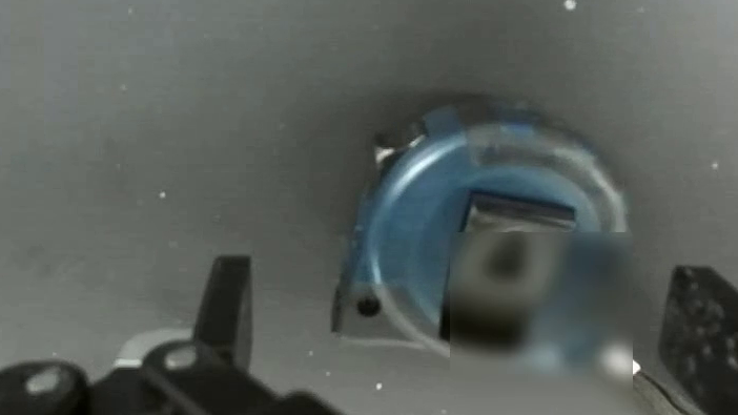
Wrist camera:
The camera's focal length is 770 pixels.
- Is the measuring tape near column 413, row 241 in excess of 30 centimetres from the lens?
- No
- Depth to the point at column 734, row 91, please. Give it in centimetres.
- It's roughly 19 centimetres from the lens.
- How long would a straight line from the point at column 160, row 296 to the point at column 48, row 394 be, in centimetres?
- Close to 11 centimetres.
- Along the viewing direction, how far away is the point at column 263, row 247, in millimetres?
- I'd estimate 206 millimetres.
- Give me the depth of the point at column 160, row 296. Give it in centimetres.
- Close to 21 centimetres.
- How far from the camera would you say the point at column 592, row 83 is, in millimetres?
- Maybe 187 millimetres.
